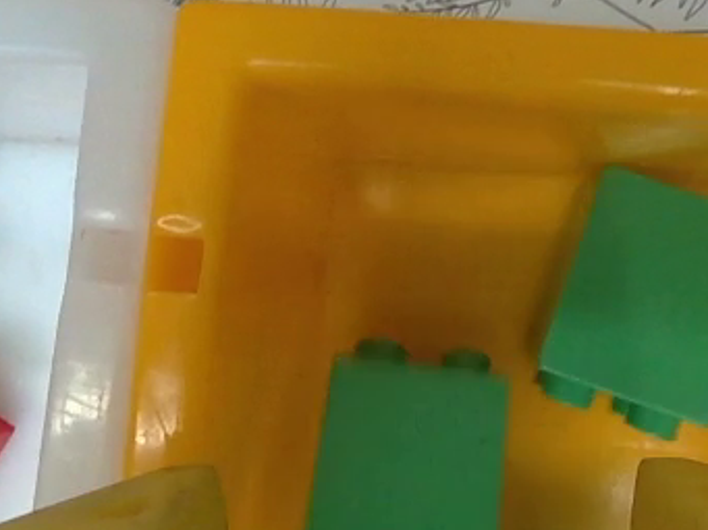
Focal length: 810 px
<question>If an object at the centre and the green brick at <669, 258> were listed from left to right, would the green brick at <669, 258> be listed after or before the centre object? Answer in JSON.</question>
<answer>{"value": "after"}</answer>
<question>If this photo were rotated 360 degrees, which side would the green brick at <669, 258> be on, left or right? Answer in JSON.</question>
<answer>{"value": "right"}</answer>
